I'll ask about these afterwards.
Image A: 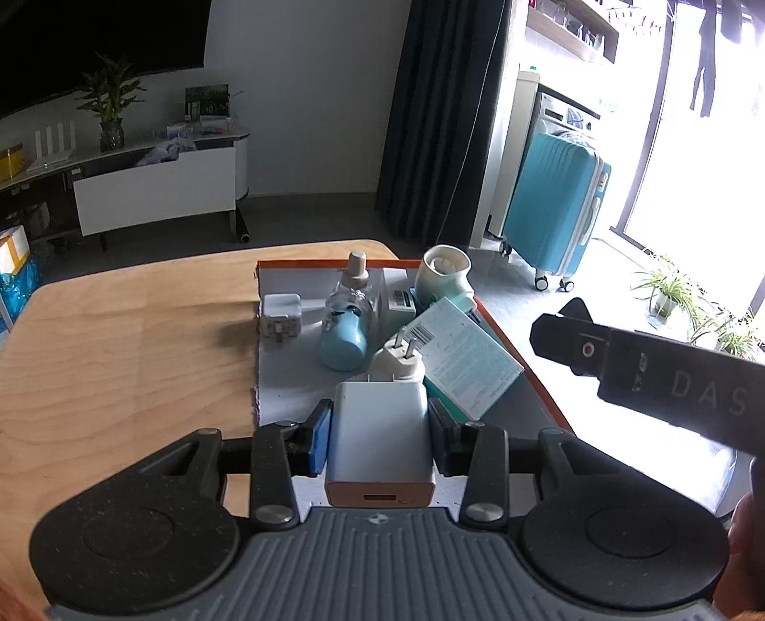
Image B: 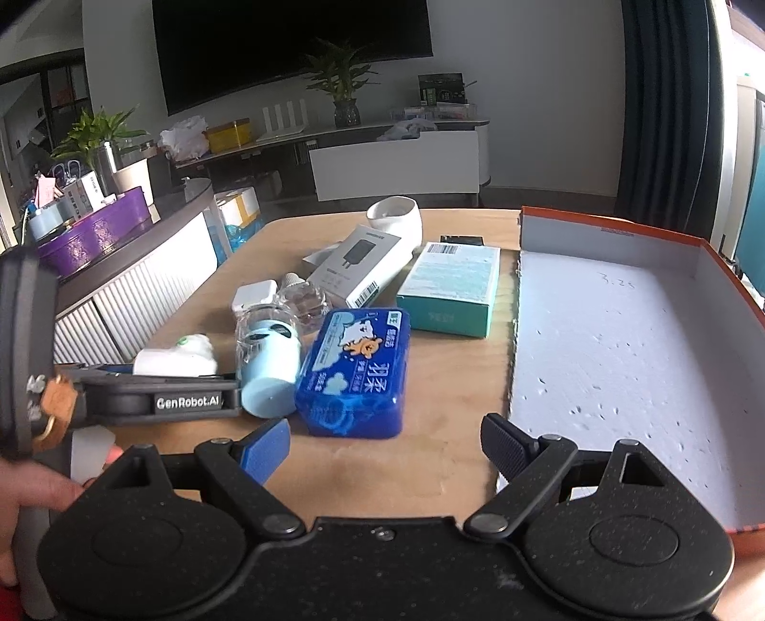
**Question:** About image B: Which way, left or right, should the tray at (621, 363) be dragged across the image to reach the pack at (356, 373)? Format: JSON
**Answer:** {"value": "left"}

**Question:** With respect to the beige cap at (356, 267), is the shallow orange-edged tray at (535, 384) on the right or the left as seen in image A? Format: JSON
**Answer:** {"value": "right"}

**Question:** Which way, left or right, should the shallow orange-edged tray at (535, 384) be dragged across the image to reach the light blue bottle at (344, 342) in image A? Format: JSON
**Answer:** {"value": "left"}

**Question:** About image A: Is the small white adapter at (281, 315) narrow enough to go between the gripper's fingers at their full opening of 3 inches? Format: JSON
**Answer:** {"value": true}

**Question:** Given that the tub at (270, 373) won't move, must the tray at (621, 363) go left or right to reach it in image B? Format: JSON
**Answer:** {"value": "left"}

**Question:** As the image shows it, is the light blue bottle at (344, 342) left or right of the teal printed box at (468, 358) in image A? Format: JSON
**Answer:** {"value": "left"}

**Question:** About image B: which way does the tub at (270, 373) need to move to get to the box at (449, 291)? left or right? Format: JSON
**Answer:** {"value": "right"}

